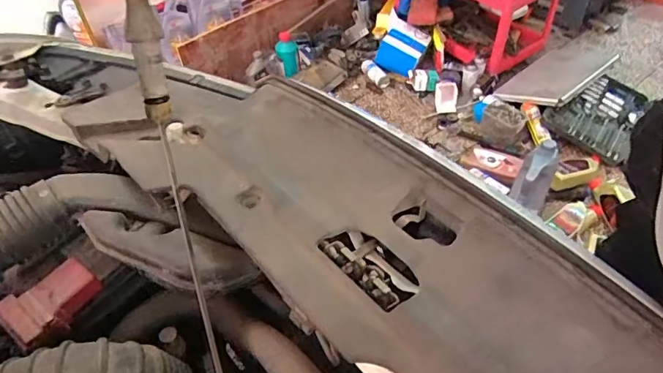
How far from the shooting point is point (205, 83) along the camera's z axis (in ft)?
2.73

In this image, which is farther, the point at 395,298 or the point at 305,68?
the point at 305,68

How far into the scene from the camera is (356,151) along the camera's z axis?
0.67 meters

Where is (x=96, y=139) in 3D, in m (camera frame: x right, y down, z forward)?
(-0.363, -0.073, 0.755)

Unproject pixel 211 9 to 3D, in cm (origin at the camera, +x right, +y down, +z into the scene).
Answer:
(-47.1, -69.9, 191.9)

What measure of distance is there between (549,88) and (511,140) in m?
0.37

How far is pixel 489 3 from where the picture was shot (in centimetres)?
197.9

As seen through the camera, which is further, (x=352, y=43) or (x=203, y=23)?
(x=352, y=43)

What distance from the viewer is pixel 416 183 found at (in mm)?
614

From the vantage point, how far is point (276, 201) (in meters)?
0.63

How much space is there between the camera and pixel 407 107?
211.3cm

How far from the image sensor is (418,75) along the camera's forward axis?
2167mm

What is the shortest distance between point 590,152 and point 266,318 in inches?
61.45

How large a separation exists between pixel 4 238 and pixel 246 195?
298 mm

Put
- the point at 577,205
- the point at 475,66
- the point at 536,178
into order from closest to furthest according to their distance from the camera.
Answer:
1. the point at 536,178
2. the point at 577,205
3. the point at 475,66

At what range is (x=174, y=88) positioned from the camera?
2.654 feet

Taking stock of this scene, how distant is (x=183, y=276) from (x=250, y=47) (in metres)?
1.75

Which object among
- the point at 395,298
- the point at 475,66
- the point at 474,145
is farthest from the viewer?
the point at 475,66

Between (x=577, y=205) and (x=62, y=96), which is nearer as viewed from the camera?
(x=62, y=96)

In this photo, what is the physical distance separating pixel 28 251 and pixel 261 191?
30.6 centimetres

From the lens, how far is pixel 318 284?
0.53 metres

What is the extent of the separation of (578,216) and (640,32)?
1.36 metres

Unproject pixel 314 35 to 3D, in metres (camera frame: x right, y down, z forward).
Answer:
(-0.080, -0.701, 2.259)
